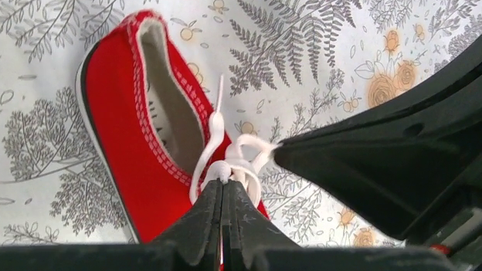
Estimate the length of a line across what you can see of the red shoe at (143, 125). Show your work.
True size ≈ 6.5 cm
Opposite edges: (96, 148), (206, 97)
Size in the image = √((206 - 96)² + (148 - 97)²) = 121 px
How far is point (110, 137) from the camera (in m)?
0.169
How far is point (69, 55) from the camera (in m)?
0.191
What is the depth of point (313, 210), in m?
0.287
